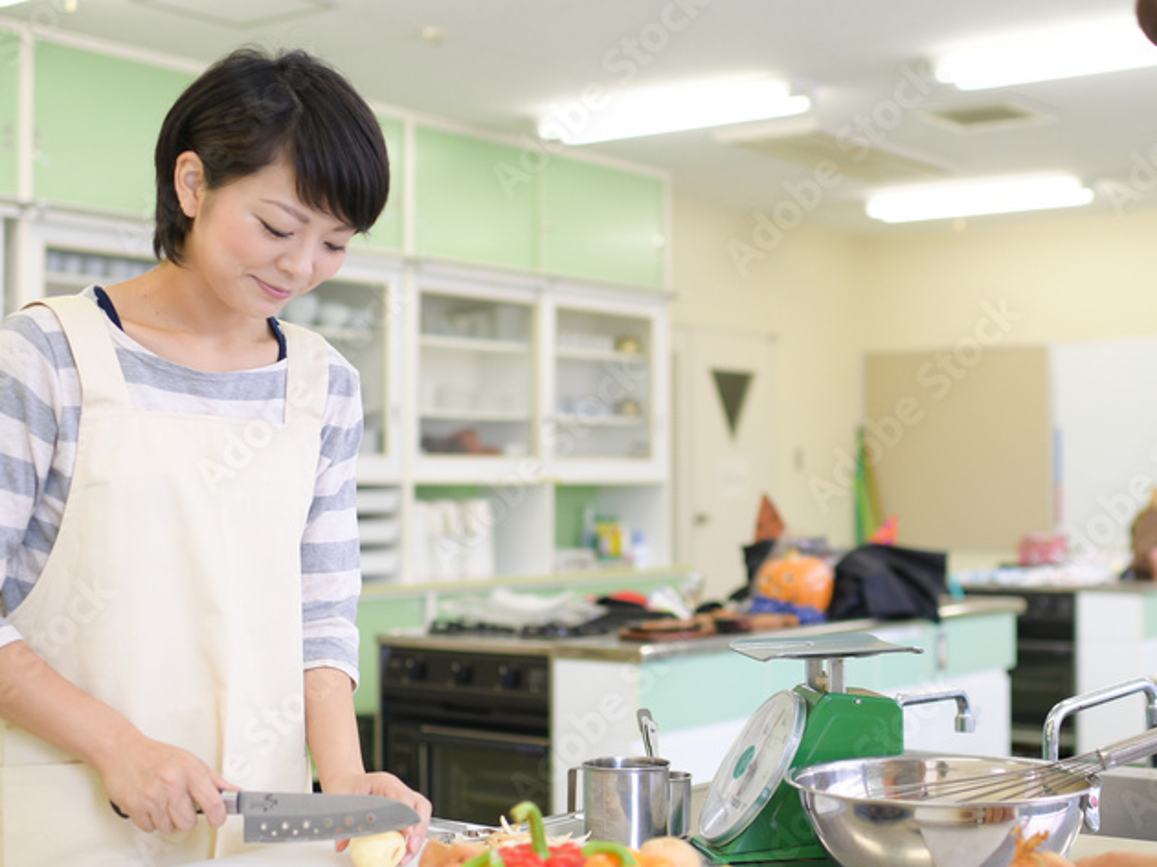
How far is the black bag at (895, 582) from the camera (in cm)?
423.4
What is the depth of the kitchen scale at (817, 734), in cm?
155.9
